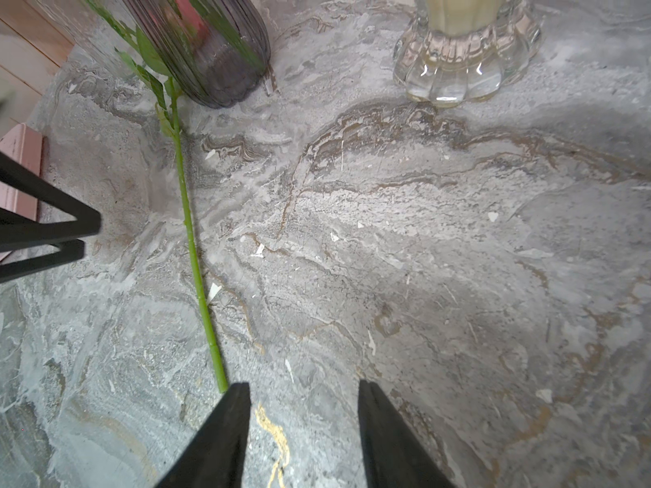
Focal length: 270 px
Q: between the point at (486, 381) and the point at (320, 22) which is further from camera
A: the point at (320, 22)
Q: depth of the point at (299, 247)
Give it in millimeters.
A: 201 millimeters
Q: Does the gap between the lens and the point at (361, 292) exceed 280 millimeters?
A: no
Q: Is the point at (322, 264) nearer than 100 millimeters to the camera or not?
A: no
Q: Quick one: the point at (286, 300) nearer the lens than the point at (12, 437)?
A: yes
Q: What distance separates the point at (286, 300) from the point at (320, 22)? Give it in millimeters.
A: 258 millimeters
